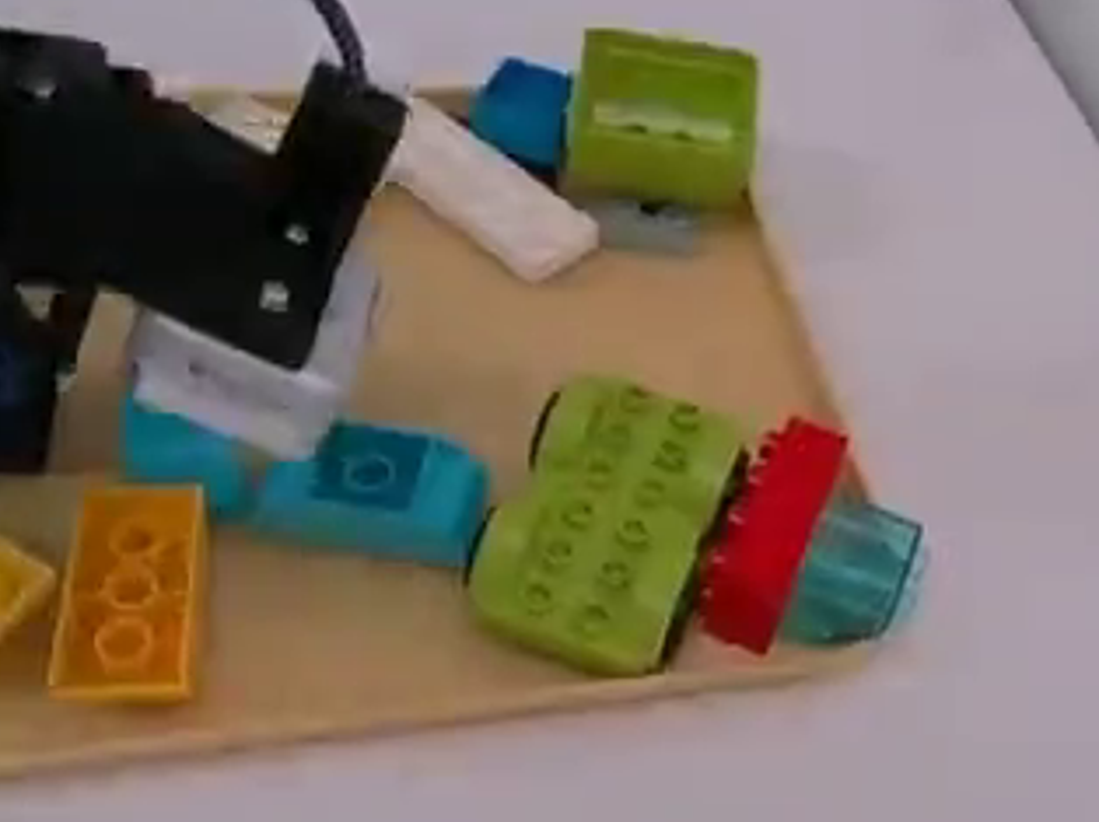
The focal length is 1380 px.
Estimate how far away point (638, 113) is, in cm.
47.7
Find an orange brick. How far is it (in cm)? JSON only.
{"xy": [127, 596], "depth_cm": 35.8}
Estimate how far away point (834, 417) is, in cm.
45.0
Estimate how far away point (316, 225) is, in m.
0.276
